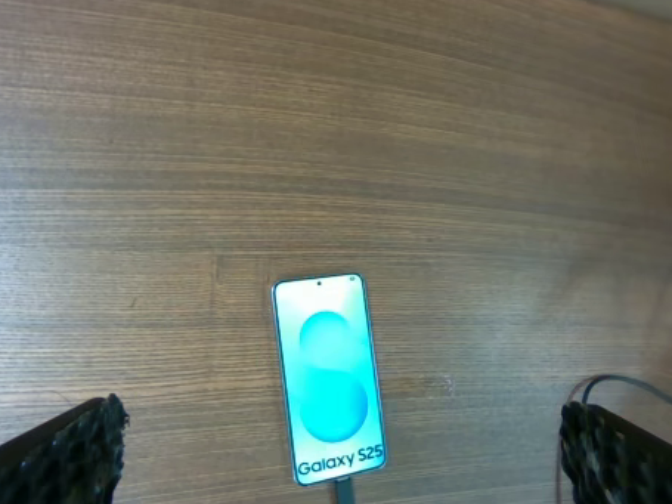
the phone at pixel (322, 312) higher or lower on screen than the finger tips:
higher
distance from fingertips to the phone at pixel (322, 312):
25.4 cm
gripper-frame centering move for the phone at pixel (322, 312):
left: 2.0 cm; down: 11.7 cm
